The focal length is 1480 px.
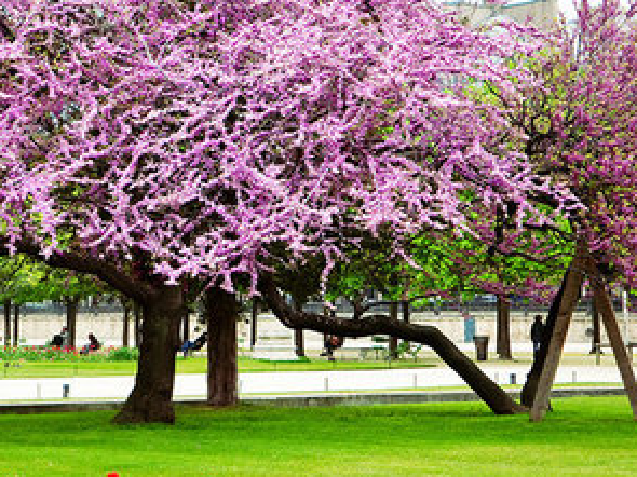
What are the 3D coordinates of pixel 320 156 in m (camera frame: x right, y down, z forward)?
(0.03, -1.19, 21.46)

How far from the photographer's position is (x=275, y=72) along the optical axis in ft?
66.8

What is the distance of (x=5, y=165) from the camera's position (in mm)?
20355

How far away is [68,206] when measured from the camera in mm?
21603

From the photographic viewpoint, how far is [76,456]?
57.5 feet

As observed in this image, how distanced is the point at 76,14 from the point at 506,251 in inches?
319

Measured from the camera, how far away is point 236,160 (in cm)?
1985

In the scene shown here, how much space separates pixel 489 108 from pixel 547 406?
6.15m

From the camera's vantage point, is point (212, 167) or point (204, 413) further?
point (204, 413)

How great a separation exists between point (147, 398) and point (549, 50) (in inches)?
337

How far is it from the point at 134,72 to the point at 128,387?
1738cm

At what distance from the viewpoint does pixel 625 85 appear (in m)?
23.7

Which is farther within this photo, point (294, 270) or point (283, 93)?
point (294, 270)

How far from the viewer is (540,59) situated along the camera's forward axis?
24.2 meters

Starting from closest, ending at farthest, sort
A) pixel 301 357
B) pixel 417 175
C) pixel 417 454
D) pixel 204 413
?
pixel 417 454 < pixel 417 175 < pixel 204 413 < pixel 301 357

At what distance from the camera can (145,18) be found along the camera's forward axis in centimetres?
2274

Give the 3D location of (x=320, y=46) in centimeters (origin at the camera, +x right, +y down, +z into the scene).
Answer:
(2, -267, 2069)

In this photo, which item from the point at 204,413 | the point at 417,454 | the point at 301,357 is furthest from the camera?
the point at 301,357

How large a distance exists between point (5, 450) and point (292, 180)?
5533mm

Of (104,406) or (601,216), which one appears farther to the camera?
(104,406)

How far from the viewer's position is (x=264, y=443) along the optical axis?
19.8m

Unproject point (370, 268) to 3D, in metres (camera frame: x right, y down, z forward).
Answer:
(0.90, 0.53, 25.85)

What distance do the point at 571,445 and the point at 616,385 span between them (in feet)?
52.2
